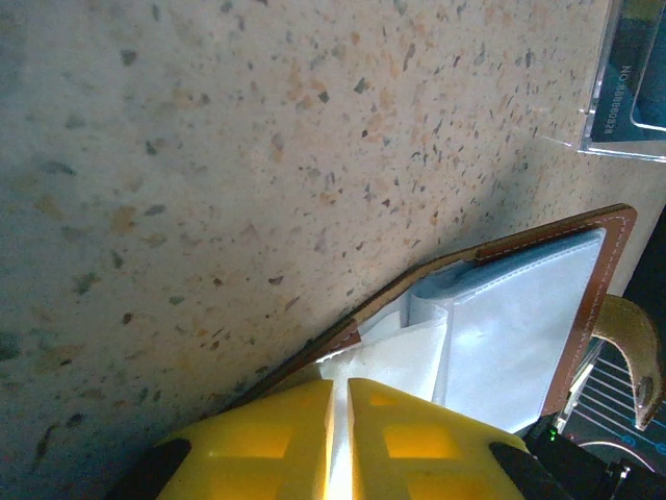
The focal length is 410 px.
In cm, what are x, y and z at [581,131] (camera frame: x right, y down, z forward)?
(10.4, -4.9, 16.8)

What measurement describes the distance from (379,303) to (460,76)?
5.6 cm

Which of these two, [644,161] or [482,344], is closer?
[482,344]

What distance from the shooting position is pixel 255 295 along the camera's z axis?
7.2 centimetres

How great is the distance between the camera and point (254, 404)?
0.075 metres

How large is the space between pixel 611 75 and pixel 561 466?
15.72 inches

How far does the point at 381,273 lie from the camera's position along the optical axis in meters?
0.098

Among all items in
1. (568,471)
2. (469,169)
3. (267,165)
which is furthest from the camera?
(568,471)

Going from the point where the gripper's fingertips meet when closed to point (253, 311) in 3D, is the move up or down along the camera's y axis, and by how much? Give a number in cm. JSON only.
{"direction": "up", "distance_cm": 2.3}

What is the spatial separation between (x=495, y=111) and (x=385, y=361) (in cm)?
7.3

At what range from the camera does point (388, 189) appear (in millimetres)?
88

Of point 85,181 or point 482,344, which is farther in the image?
point 482,344

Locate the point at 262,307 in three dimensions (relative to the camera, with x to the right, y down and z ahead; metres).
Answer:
(-0.013, 0.011, 0.074)

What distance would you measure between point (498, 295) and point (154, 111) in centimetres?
9.6

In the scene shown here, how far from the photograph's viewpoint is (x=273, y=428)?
69 mm

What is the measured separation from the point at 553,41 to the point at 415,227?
73mm

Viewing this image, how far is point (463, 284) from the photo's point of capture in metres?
0.106

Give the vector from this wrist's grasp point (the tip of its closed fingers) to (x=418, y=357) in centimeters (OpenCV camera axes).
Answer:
(2.2, -0.5, 1.5)

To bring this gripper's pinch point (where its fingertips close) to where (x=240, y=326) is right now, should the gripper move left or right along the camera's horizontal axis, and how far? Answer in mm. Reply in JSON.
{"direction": "left", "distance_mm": 18}

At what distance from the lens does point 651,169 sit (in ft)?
1.130

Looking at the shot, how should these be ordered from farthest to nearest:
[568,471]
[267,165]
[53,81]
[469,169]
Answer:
1. [568,471]
2. [469,169]
3. [267,165]
4. [53,81]

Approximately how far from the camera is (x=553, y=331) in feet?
0.443

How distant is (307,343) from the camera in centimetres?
8.8

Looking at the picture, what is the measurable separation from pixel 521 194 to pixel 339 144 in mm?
100

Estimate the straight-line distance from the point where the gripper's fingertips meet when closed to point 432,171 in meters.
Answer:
0.058

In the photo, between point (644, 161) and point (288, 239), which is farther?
point (644, 161)

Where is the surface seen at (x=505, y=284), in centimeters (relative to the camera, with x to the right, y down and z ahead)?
(4.7, 1.0, 10.9)
